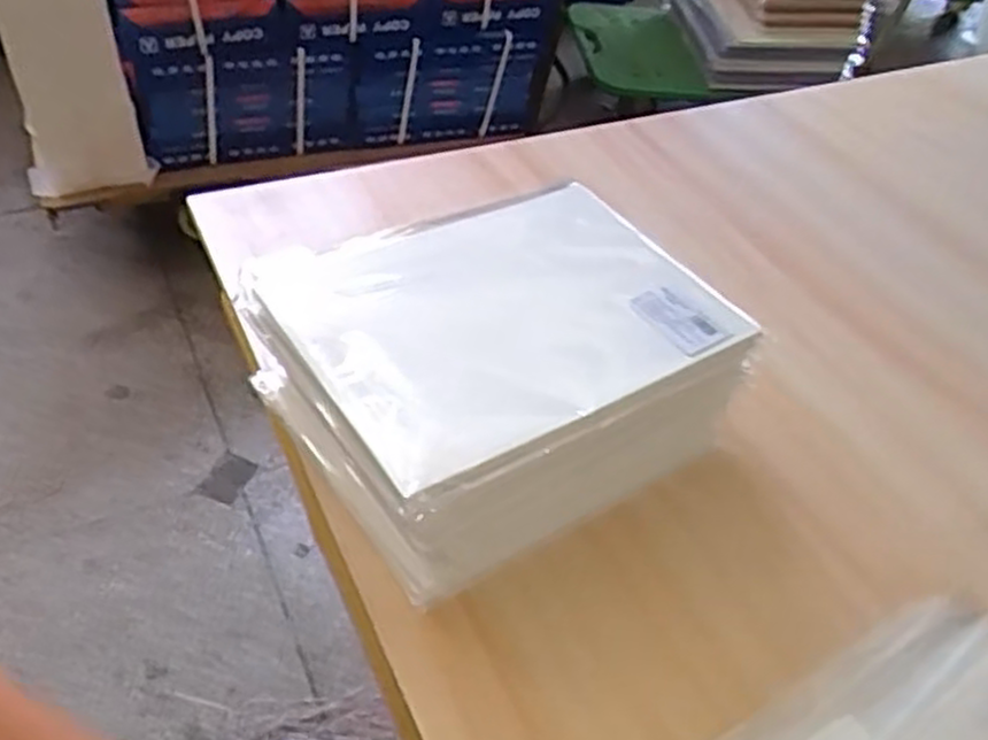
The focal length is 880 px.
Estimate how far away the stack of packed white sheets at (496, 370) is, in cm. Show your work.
Edge pixels: (366, 533), (749, 316)
Physical size ≈ 29.5 cm
Size in the image = √((749 - 366)² + (533 - 316)²) = 440 px
Distance from the camera = focal length · physical size / size in the image = 880 · 29.5 / 440 = 59.0 cm
